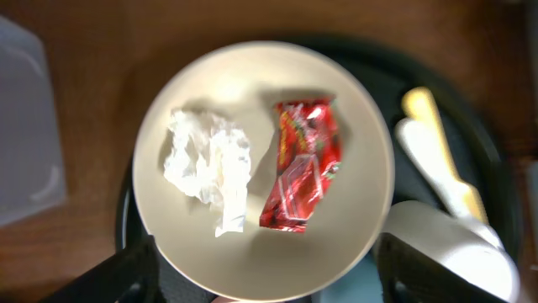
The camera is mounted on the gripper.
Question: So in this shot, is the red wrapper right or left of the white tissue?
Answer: right

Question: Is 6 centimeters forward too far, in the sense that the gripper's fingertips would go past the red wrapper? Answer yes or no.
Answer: No.

